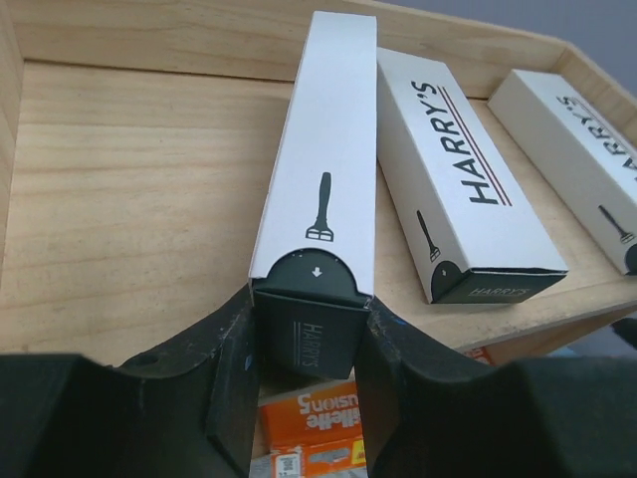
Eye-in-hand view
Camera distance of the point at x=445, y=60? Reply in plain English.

Around 277 mm.

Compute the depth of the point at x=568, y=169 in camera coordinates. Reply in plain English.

Close to 261 mm.

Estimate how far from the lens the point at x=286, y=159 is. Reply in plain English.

The depth is 133 mm.

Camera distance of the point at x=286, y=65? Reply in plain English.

Estimated at 240 mm.

